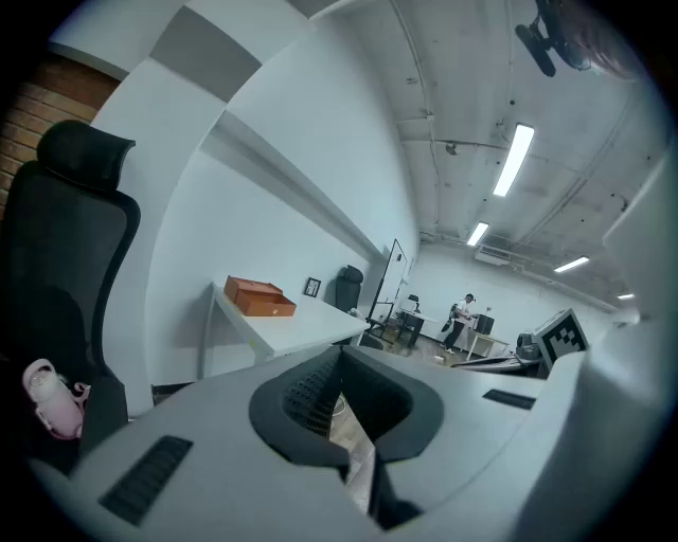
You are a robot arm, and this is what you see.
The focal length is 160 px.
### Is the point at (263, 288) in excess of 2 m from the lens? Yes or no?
No

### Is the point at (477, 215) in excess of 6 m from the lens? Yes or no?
No

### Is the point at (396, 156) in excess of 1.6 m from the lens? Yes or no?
Yes

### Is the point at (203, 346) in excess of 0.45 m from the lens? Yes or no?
Yes

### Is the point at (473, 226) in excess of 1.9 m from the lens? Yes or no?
Yes

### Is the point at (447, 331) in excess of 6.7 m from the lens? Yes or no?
No

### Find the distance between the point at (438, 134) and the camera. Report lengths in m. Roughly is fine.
Approx. 1.6 m

